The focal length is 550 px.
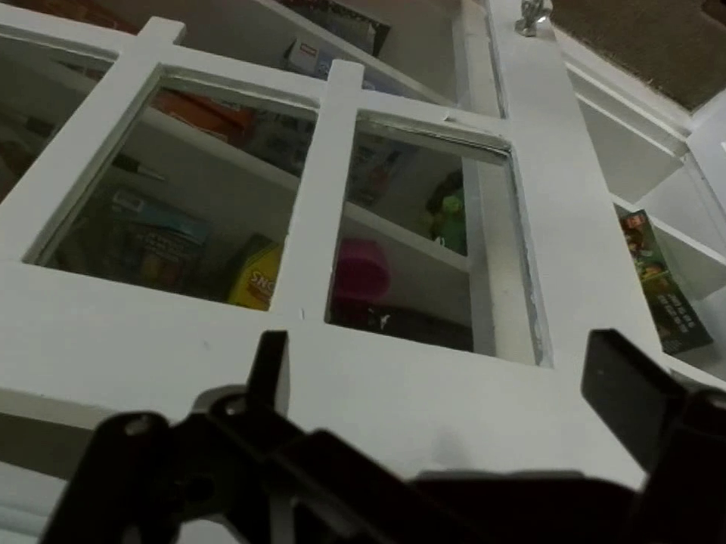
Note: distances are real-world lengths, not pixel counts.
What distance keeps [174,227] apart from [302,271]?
0.855ft

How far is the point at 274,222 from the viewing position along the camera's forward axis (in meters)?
0.50

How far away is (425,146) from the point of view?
407 mm

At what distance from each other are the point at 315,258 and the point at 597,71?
1018 mm

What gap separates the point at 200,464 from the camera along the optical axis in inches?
4.31

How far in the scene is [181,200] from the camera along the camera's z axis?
48.6 cm

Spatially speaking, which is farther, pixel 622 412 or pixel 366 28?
pixel 366 28

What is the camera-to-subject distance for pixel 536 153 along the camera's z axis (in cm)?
40.1

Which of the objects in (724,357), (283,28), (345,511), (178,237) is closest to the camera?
(345,511)

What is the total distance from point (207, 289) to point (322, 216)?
0.855 feet

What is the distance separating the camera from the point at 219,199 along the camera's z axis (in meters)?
0.49

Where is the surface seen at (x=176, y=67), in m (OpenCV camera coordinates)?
(-0.127, -0.140, 0.374)

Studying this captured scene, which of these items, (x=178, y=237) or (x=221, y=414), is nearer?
(x=221, y=414)

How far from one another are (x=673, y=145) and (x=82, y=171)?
118.0 centimetres

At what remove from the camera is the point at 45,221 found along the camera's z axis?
0.26 meters

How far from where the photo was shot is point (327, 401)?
218 millimetres

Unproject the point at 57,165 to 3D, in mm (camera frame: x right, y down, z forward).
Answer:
(-160, -56, 283)

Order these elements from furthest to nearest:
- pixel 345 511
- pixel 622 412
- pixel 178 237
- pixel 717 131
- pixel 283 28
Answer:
pixel 717 131 > pixel 283 28 > pixel 178 237 > pixel 622 412 > pixel 345 511

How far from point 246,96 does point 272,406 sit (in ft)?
1.00

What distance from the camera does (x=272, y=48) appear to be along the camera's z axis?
69.9 centimetres

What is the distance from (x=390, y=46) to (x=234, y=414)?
986 millimetres

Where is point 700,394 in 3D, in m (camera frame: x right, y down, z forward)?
(0.073, 0.027, 0.124)

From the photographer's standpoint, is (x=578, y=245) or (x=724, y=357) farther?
(x=724, y=357)
